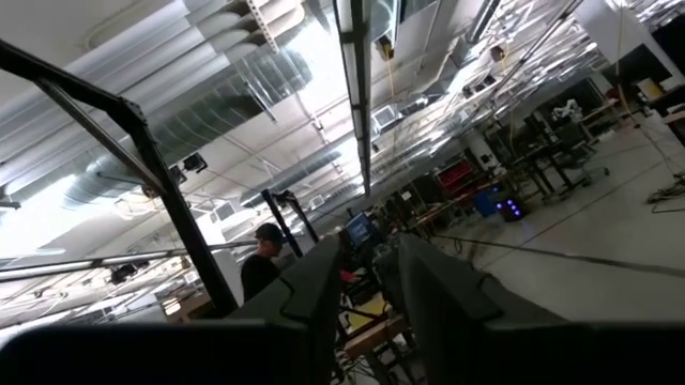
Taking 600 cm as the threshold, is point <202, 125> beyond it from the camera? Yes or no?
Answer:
No.
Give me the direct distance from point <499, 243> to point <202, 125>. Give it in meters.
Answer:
4.617 m.
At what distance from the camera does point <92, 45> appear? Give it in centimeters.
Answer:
188.3 cm.
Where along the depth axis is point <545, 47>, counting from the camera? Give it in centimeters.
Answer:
533.4 cm.
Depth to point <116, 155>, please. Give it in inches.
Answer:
27.4 in.
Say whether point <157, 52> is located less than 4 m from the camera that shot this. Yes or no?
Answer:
Yes.
